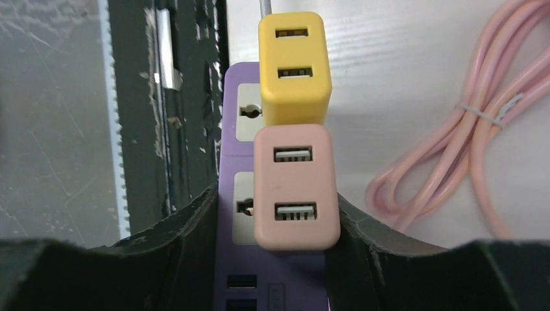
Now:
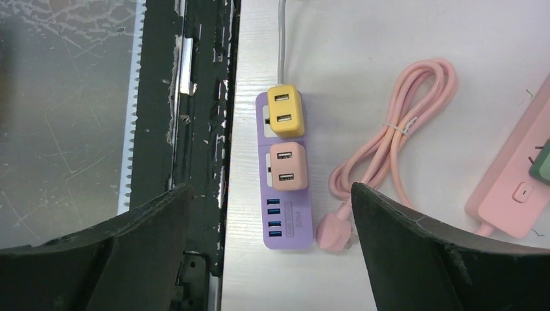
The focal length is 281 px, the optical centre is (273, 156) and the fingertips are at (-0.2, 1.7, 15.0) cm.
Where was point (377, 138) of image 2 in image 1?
[447, 130]
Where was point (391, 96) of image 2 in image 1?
[472, 59]
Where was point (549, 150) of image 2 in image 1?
out of view
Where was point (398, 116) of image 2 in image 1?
[485, 93]
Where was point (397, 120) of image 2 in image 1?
[483, 101]
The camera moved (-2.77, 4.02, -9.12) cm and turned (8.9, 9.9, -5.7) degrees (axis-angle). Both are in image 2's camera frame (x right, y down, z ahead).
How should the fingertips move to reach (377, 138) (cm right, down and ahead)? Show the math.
Match in image 1: (447, 130)
Lens distortion: small
Without the rotation = (447, 130) rotated by (-8.9, -9.9, 5.7) degrees = (386, 188)
Shift in y = 188 - 138 = 50 px
Pixels from centre = 188 - 156 = 32 px
Depth = (focal length × move down - pixels from centre × move ahead) / shift = (281 × 4.02 - 32 × (-9.12)) / 50 = (1129.62 - (-291.84)) / 50 = 1421.46 / 50 = 28.4 cm
Right of the camera = (x - centre x) × depth / focal length = (377 - 273) × 28.4 / 281 = 10.5 cm
Down from the camera = (y - centre y) × depth / focal length = (138 - 156) × 28.4 / 281 = -1.8 cm
Offset = (right, down, depth) - fingertips = (10.5, -1.8, 28.4) - (-0.2, 1.7, 15.0) = (10.7, -3.5, 13.4) cm
Is that point where the fingertips would close? no
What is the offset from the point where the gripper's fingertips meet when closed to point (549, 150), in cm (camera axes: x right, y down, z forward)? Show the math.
Match in image 1: out of view, so can't triangulate
Depth ≈ 23.6 cm
Right of the camera ≈ 23.4 cm
Down from the camera ≈ -0.5 cm
Offset = (right, down, depth) - fingertips = (23.4, -0.5, 23.6) - (-0.2, 1.7, 15.0) = (23.6, -2.2, 8.6) cm
Is that point where the fingertips would close? no
